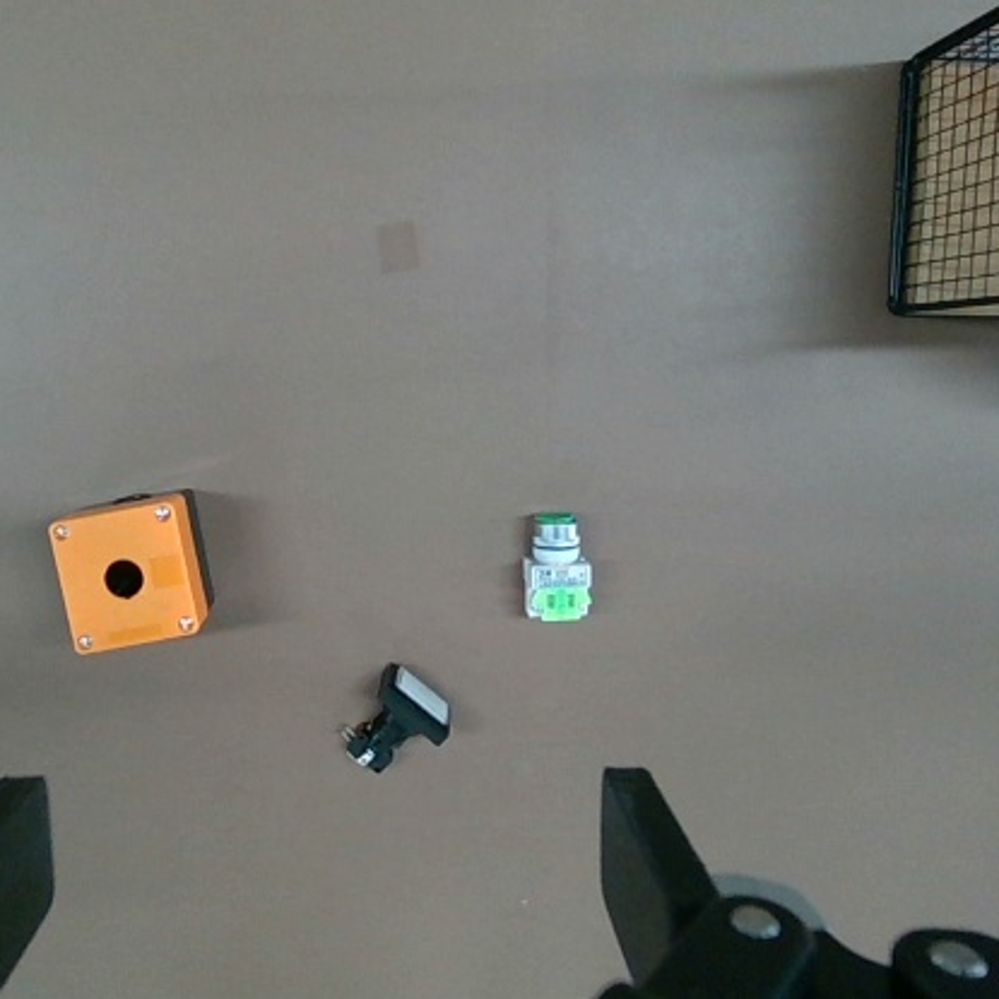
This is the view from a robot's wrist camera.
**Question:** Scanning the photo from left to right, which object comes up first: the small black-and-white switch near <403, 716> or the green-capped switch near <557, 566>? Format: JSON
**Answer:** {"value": "the small black-and-white switch"}

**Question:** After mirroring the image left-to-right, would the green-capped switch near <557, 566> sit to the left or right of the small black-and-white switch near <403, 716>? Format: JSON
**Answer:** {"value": "left"}

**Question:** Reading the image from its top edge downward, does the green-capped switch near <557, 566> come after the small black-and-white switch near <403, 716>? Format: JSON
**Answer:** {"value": "no"}

